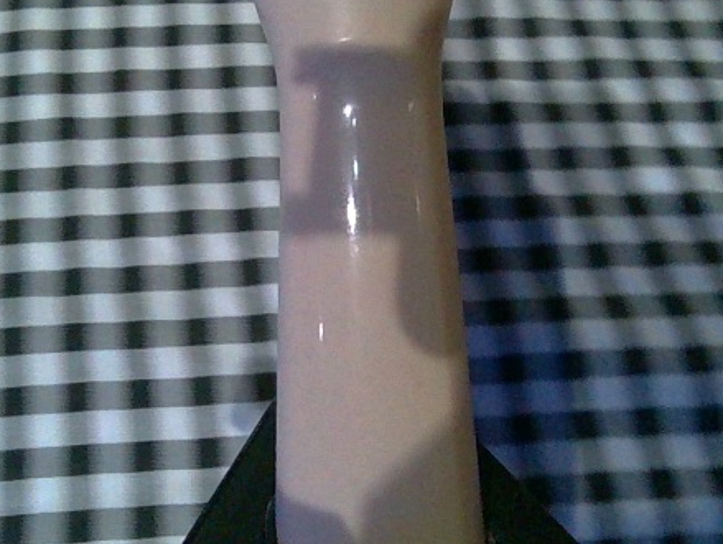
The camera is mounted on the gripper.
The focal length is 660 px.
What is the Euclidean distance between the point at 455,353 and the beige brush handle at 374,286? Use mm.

12 mm.

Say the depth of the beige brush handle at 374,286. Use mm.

77 mm.

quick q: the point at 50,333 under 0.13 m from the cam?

No.

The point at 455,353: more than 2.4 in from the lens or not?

Yes.

